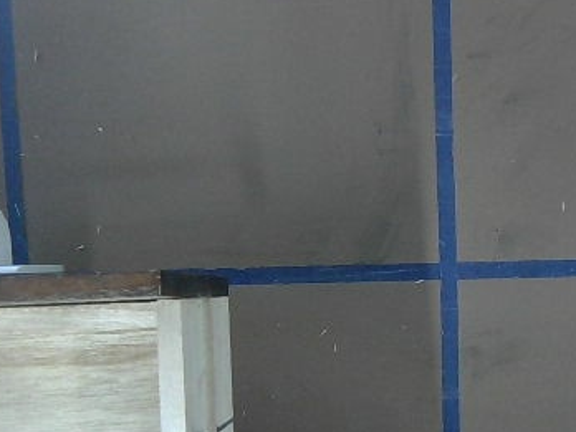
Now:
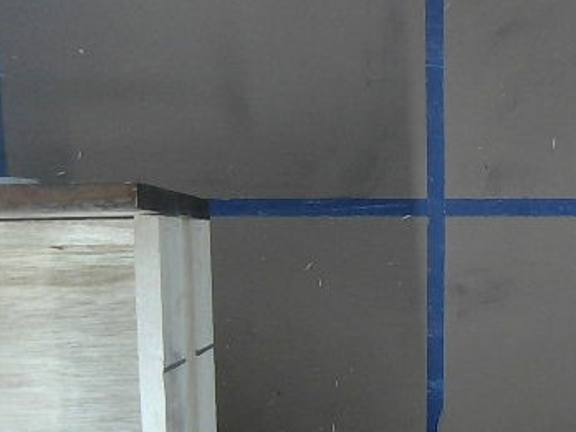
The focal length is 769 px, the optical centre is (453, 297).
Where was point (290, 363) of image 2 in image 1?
[307, 428]
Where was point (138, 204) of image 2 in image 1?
[161, 291]
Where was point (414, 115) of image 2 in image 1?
[425, 182]
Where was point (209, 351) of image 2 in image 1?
[229, 426]
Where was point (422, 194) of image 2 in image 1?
[435, 259]
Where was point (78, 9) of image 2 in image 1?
[98, 89]
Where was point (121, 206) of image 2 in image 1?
[145, 293]
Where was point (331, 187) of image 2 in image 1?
[345, 254]
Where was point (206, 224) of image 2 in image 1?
[225, 301]
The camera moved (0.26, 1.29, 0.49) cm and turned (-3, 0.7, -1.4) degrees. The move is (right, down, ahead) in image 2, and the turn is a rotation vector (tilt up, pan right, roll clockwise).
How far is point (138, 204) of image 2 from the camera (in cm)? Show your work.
Same point in image 1: (161, 291)
Lens distortion: small
With the camera's turn undone = (161, 291) rotated by (3, -0.7, 1.4) degrees = (150, 243)
Disparity in y = 243 - 204 = 39 px
Pixels from centre = 243 - 297 = -54 px
Depth = (focal length * move down - pixels from centre * move ahead) / disparity = (769 * 1.29 - (-54) * 0.49) / 39 = (992.01 - (-26.46)) / 39 = 1018.47 / 39 = 26.1 cm
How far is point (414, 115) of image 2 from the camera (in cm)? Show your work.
Same point in image 1: (425, 182)
Lens distortion: small
With the camera's turn undone = (425, 182) rotated by (3, -0.7, 1.4) degrees = (419, 140)
Disparity in y = 140 - 115 = 25 px
Pixels from centre = 140 - 297 = -157 px
Depth = (focal length * move down - pixels from centre * move ahead) / disparity = (769 * 1.29 - (-157) * 0.49) / 25 = (992.01 - (-76.93)) / 25 = 1068.94 / 25 = 42.8 cm
